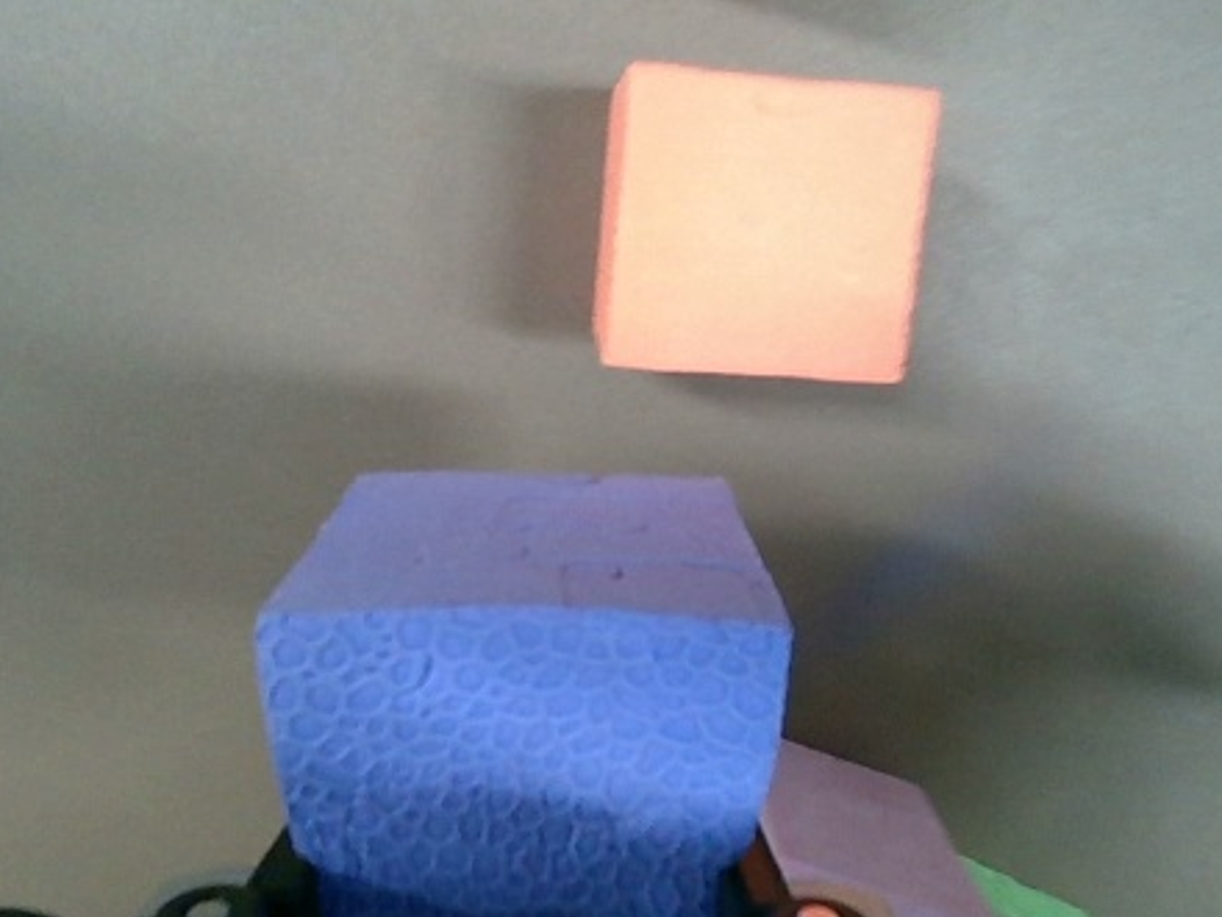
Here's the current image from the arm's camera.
Query: Is the orange block near 762,243 too wide to fit between gripper fingers that open to 2 inches?
Result: Yes
Query: Relative to where the purple block near 526,673 is, is the orange block near 762,243 farther from the lens or closer to it?
Result: Farther
Query: The purple block near 526,673 won't move. To reach it, does the orange block near 762,243 go up or down in the image?
Result: Down
Query: Taking the purple block near 526,673 as the fixed target, in which direction, right or left, must the orange block near 762,243 travel within the frame?
Result: Left
